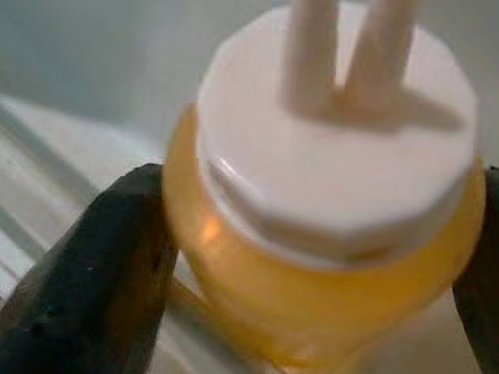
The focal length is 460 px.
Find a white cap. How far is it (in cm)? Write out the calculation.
Pixel: (344, 174)
Endpoints: (198, 105), (476, 105)
Apparent size = 476 − 198 = 278 px
True size ≈ 3.8 cm
Distance from the camera = focal length × true size ÷ apparent size = 460 × 3.8 ÷ 278 = 6.3 cm
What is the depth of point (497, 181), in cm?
8.0
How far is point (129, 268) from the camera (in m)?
0.066
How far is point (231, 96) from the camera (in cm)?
6.2
